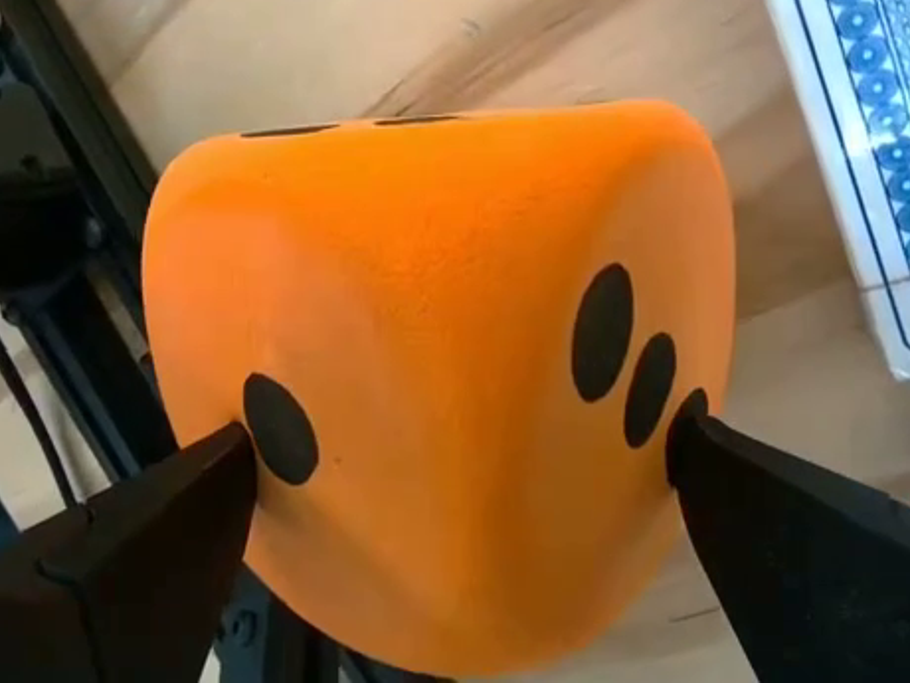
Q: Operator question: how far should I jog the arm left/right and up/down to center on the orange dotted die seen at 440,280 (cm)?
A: Left by 0.7 cm, up by 3.6 cm
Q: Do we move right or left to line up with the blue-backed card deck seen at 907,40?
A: Right
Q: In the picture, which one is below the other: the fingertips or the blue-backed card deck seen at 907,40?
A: The fingertips
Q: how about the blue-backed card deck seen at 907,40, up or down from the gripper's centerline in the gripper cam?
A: Up
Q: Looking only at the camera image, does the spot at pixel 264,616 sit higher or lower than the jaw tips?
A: Lower
